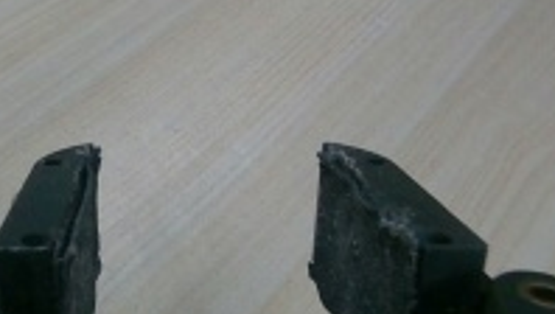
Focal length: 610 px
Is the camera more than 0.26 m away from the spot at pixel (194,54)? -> no
